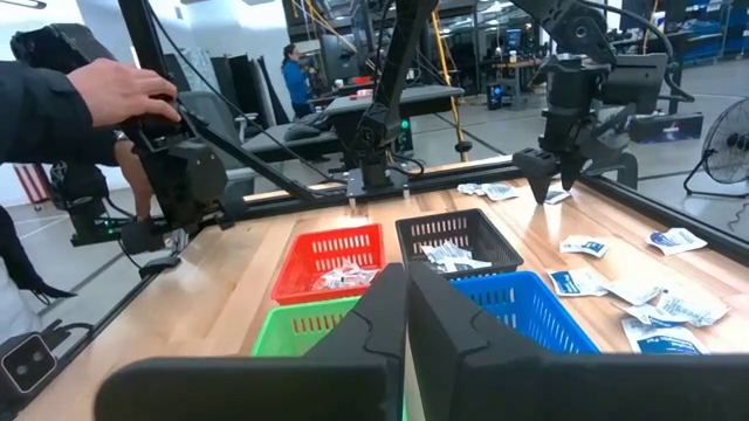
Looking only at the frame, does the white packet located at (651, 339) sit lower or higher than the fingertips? lower
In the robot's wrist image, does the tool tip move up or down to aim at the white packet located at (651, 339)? down
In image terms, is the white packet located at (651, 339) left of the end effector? no
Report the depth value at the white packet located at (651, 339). around 0.308 metres
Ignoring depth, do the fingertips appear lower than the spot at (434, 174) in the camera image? yes
